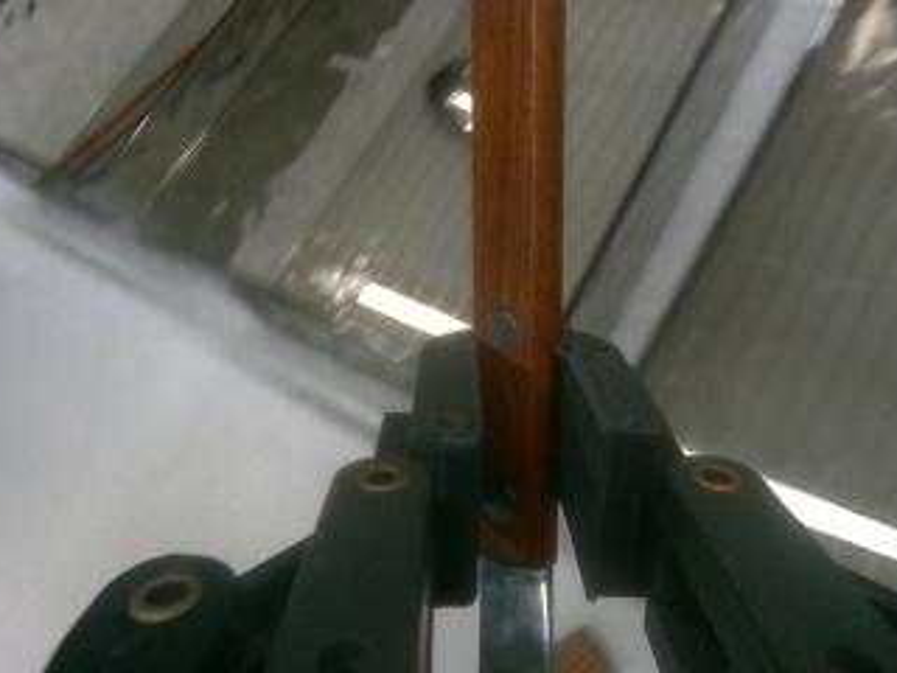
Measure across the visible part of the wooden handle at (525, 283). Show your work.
True size ≈ 1.3 cm
Opposite edges: (475, 283), (559, 283)
Size in pixels = 559 - 475 = 84 px
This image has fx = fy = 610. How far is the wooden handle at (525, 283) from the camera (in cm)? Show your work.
Depth = focal length * true size / size in pixels = 610 * 1.3 / 84 = 9.4 cm
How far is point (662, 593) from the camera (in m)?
0.069
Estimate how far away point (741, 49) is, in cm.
27.5
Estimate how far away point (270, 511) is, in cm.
24.2
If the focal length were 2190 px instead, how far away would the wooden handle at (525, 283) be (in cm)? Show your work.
Depth = focal length * true size / size in pixels = 2190 * 1.3 / 84 = 33.9 cm
